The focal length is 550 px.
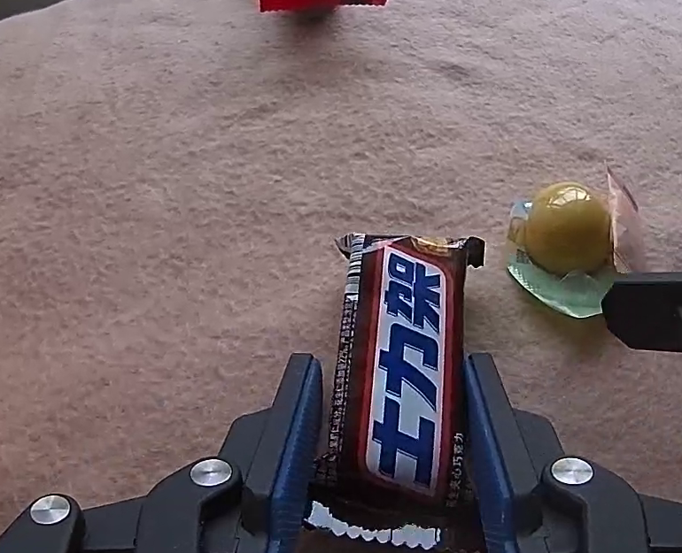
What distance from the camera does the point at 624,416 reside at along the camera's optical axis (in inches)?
4.79

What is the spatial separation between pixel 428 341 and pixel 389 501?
35 mm

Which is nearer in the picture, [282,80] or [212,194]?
[212,194]

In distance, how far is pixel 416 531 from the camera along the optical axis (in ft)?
0.322

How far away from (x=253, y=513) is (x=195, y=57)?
0.194m

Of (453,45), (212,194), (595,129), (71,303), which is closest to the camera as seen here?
(71,303)

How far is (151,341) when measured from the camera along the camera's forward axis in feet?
0.449

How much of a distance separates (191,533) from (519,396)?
0.286 feet

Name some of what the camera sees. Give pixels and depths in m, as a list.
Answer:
- pink cloth [119,190]: 0.169 m

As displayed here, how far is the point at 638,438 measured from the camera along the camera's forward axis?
0.118 meters

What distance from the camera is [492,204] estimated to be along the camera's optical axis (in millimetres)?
166

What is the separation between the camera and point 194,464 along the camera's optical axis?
0.084 metres

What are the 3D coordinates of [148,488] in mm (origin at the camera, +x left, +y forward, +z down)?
(45, 114, 49)

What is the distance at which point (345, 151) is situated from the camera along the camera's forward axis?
18.0 cm

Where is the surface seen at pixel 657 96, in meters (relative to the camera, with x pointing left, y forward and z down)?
(-0.142, 0.206, -0.080)

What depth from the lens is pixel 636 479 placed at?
11.1cm

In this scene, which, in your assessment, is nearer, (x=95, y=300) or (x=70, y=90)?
(x=95, y=300)

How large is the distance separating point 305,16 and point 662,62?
18.0cm
